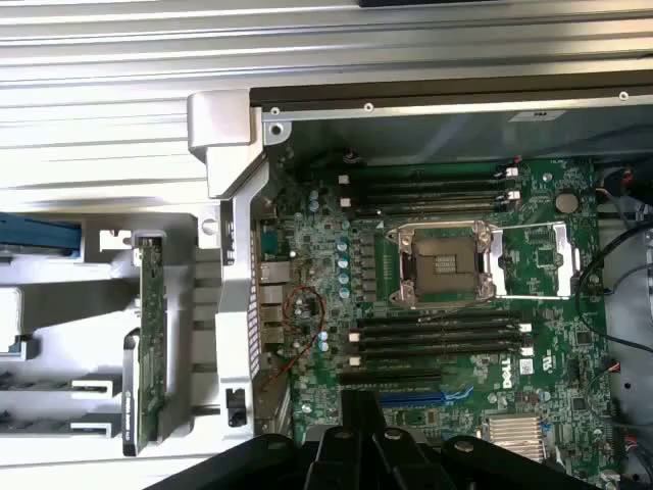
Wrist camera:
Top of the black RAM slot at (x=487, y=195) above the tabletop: 2.0 cm
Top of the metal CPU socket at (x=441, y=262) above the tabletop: 1.8 cm
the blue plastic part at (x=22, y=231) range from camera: 27.7 cm
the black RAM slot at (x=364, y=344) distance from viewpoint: 35.6 cm
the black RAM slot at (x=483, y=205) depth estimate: 36.4 cm
